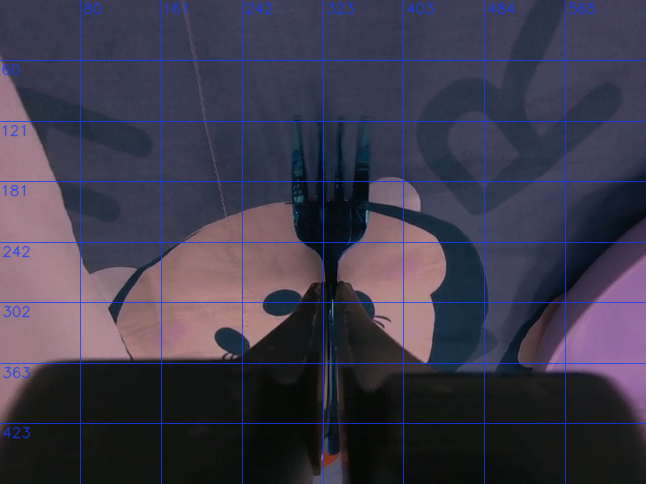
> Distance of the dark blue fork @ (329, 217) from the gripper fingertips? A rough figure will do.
The straight-line distance between the gripper tips and the dark blue fork @ (329, 217) is 3 cm.
